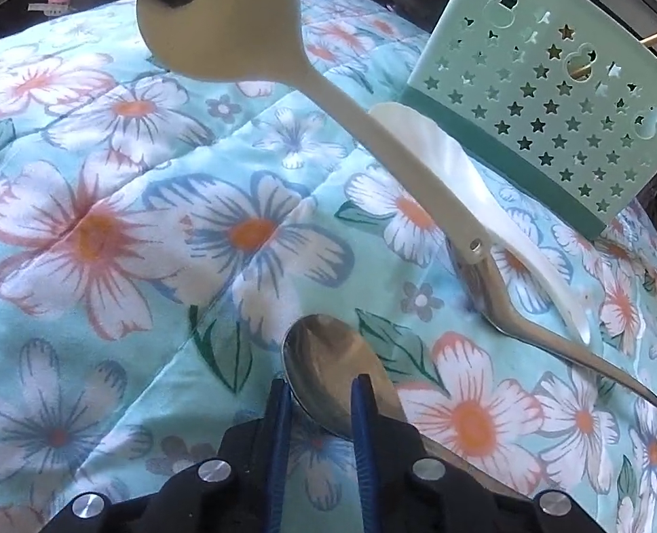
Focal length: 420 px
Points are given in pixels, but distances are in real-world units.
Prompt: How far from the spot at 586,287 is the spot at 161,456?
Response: 232 mm

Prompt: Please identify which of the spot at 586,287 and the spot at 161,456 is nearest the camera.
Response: the spot at 161,456

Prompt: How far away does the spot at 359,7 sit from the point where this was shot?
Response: 398 mm

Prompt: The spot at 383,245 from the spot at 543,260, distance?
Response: 92 mm

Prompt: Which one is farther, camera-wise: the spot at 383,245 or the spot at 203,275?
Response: the spot at 383,245

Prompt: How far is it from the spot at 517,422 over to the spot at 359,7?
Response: 434 mm

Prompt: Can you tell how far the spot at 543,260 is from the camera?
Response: 195 mm

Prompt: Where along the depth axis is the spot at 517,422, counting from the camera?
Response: 140 mm

